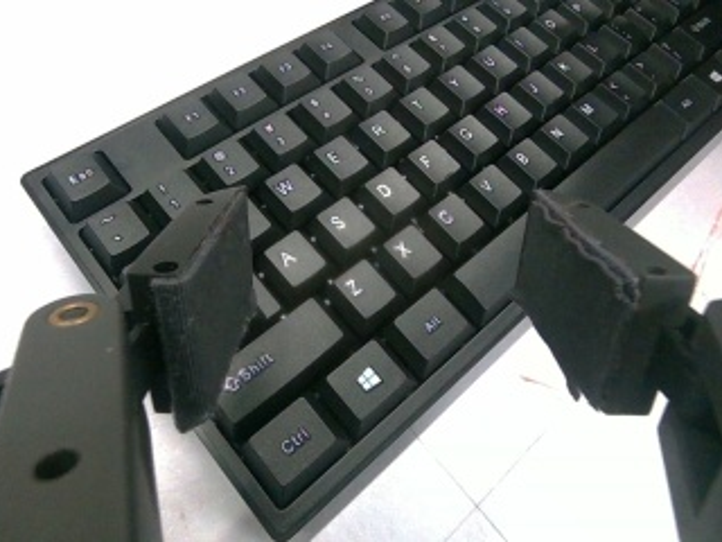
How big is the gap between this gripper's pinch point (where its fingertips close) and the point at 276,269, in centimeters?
3.9

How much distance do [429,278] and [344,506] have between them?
66 mm

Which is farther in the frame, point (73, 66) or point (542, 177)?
point (73, 66)

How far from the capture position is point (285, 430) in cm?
11.9

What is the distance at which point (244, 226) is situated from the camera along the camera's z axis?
108 millimetres

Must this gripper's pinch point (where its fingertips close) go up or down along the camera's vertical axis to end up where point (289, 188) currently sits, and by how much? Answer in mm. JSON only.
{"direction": "up", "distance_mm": 20}

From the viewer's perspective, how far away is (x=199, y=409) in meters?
0.083

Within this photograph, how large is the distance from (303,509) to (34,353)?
7.3 centimetres

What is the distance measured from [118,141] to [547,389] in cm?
15.3

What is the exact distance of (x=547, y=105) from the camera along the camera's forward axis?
175 mm

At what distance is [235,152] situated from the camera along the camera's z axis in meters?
0.150

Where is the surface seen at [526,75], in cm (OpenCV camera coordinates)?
(6.3, -7.4, 18.7)

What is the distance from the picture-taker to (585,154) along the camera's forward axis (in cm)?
17.4

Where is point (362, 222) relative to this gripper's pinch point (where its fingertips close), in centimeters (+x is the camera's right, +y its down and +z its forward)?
(-0.3, -1.0, 3.7)

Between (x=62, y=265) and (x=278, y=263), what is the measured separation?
71 mm

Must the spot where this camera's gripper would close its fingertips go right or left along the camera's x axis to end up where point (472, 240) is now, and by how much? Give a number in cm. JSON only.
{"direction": "right", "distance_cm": 3.1}

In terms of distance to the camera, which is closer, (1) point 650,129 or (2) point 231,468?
(2) point 231,468

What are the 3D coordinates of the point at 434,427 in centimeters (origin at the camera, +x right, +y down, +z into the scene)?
(2.1, 4.5, 14.0)

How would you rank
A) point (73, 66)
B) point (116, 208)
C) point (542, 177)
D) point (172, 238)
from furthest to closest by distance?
point (73, 66), point (542, 177), point (116, 208), point (172, 238)

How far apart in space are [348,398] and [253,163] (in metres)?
0.076

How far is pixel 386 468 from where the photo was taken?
0.134 metres

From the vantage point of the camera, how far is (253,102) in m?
0.159

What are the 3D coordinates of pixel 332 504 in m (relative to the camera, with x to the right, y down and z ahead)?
(-0.007, 0.061, 0.128)

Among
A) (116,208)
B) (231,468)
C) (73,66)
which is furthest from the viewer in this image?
(73,66)

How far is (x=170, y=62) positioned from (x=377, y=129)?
9.4cm

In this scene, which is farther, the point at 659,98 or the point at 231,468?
the point at 659,98

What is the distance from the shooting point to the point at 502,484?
0.445 feet
